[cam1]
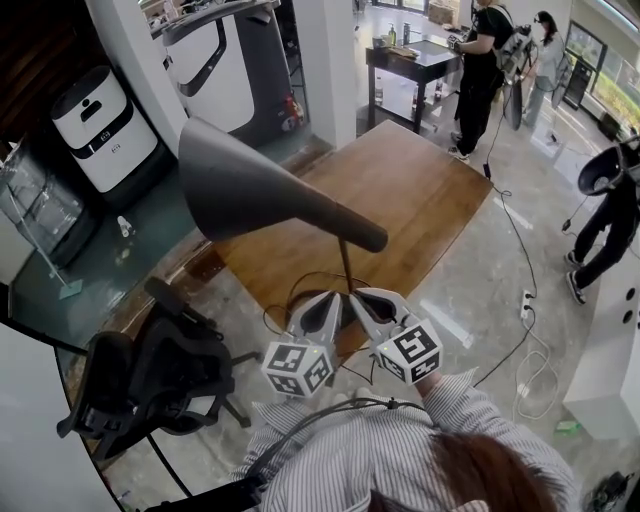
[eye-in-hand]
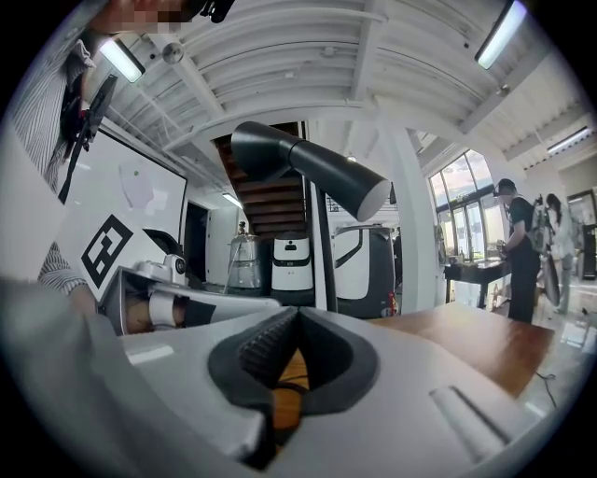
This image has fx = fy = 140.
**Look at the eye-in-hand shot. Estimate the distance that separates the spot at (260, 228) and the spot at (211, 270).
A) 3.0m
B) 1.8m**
B

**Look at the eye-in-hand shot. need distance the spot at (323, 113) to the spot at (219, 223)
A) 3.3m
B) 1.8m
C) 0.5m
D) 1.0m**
A

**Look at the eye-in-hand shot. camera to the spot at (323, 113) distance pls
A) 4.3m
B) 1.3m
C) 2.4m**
B

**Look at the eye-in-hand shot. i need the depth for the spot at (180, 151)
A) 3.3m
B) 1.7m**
B

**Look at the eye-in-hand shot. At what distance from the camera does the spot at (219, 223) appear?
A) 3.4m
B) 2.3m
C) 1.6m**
A

